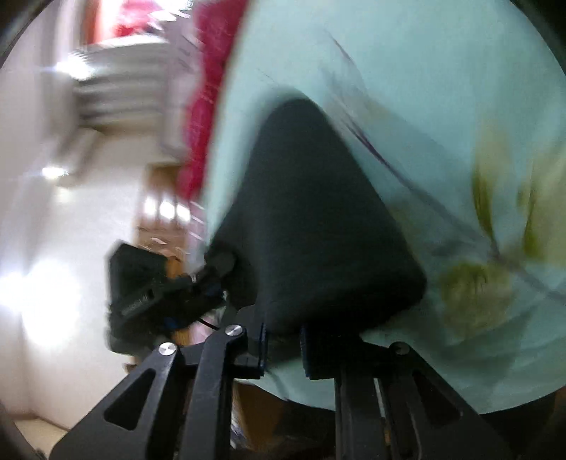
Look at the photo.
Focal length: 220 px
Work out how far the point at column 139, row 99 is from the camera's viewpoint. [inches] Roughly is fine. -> 80 in
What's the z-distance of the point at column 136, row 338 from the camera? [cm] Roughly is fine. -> 15 cm
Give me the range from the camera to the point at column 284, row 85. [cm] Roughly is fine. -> 22 cm
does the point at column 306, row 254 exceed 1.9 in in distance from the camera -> yes
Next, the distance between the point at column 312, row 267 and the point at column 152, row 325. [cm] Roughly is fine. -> 17 cm
